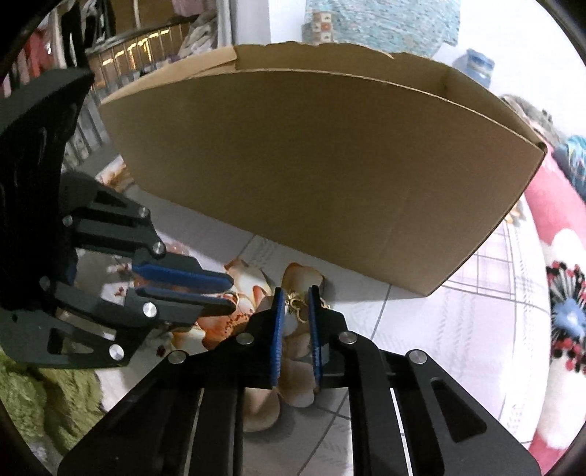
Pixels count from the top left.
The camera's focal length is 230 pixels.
What's the range from the camera to the spot at pixel x=348, y=205? Answer in meters. Roughly is fine. Just the number.

0.10

Report the depth value at the spot at pixel x=472, y=191. Answer in meters. Roughly is fine. Just the number.

0.06

Please tell me the depth of the spot at pixel x=117, y=200 as seen from the camera. Answer in meters. Roughly is fine. Just the number.

0.10

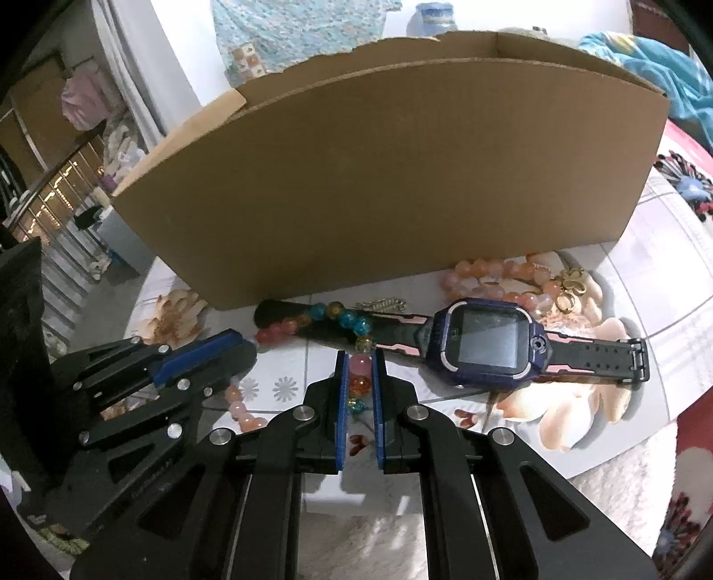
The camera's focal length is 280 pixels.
What's the range from the camera to the spot at pixel x=314, y=288? Answer in meters. Roughly is fine. Just the number.

0.16

Report the depth value at the spot at pixel x=474, y=395. Answer in meters. Roughly is fine. Just the number.

0.11

Please tell me the depth of the spot at pixel x=176, y=423 as seen from the camera. Answer in meters. Roughly is fine. Just the number.

0.07

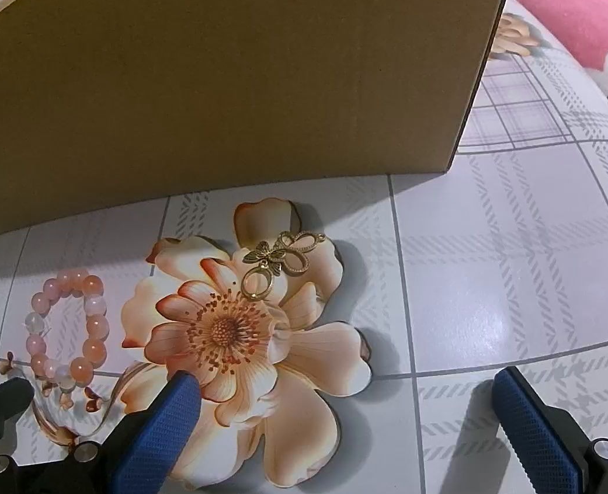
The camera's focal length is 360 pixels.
What's the range from the camera to the spot at pixel x=69, y=366? Answer in meters. Roughly is fine. Just the number.

0.12

Report the depth value at the spot at pixel x=287, y=492. Answer in meters. Roughly is fine. Just the number.

0.09

Please tell me the depth of the spot at pixel x=507, y=192 as seen from the camera. Answer in meters. Roughly is fine. Just the number.

0.13

